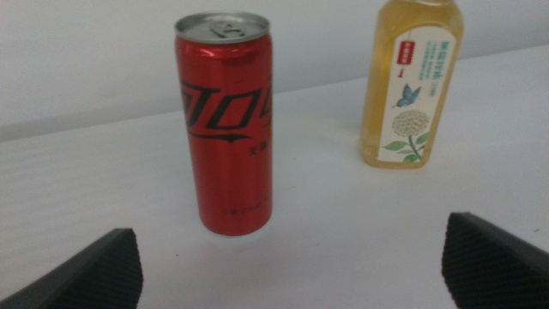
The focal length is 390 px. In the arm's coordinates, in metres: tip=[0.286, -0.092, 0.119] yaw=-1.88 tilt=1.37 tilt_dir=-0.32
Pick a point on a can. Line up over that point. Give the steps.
Can: pixel (227, 128)
Going straight down, the gripper lands: below the image
Offset right in the image ≈ -0.031 m
Offset up in the image ≈ 0.119 m
Image right, in the arm's axes = (cos(yaw), sin(yaw)) = (cos(-1.88), sin(-1.88)) = (-0.304, -0.953)
Image up, in the arm's axes = (-sin(yaw), cos(yaw)) = (0.953, -0.304)
Move = offset right × image right + offset up × image up = -0.031 × (-0.304, -0.953) + 0.119 × (0.953, -0.304) = (0.123, -0.007) m
New position = tip + move = (0.286, -0.092) + (0.123, -0.007) = (0.409, -0.099) m
Distance to move = √(0.123² + (-0.007)²) = 0.123 m
Lined up already (within 0.02 m)? 0.123 ≥ 0.02, so no
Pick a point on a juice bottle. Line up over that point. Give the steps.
Juice bottle: pixel (409, 86)
Going straight down, the gripper lands: below the image
Offset right in the image ≈ 0.103 m
Offset up in the image ≈ 0.196 m
Image right, in the arm's axes = (cos(yaw), sin(yaw)) = (cos(-1.88), sin(-1.88)) = (-0.304, -0.953)
Image up, in the arm's axes = (-sin(yaw), cos(yaw)) = (0.953, -0.304)
Move = offset right × image right + offset up × image up = 0.103 × (-0.304, -0.953) + 0.196 × (0.953, -0.304) = (0.155, -0.158) m
New position = tip + move = (0.286, -0.092) + (0.155, -0.158) = (0.441, -0.250) m
Distance to move = √(0.155² + (-0.158)²) = 0.221 m
Lined up already (within 0.02 m)? 0.221 ≥ 0.02, so no
